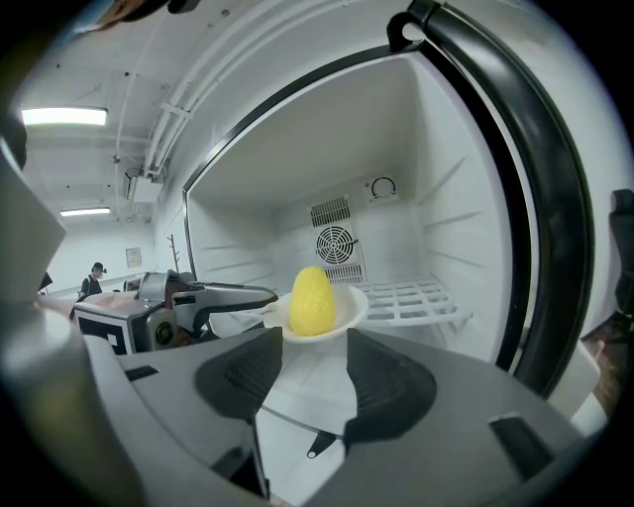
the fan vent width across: 84 mm
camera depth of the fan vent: 322 mm
